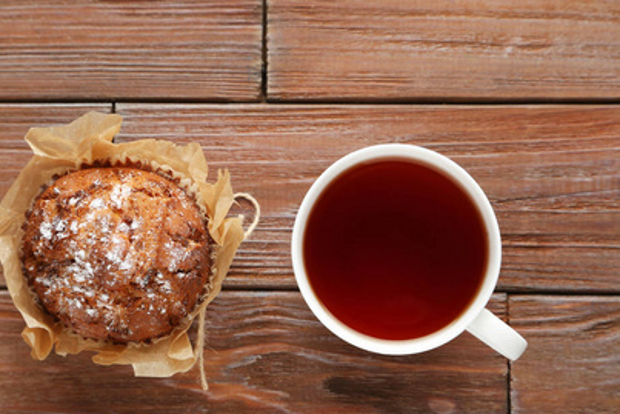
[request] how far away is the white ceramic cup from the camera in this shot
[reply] 40.1 centimeters
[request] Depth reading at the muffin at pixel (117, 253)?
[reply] 40.7 centimeters
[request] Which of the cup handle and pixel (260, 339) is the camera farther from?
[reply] pixel (260, 339)
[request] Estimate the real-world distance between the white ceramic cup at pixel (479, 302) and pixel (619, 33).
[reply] 16.0 centimeters
